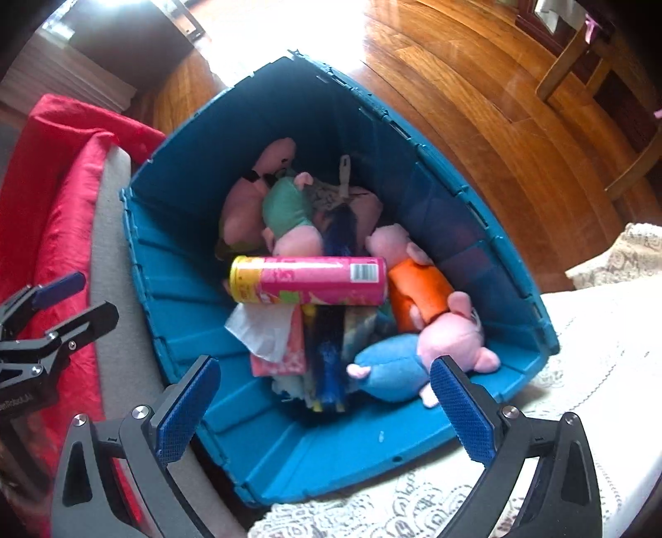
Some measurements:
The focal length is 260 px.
Report the depth value at point (251, 113). Report lengths in cm. Around 37.0 cm.
Find the depth of point (505, 145). Report lengths in cm. Around 47.4 cm.
Distance, point (260, 302) to point (524, 373)? Report lengths in cm. Around 33.5 cm.
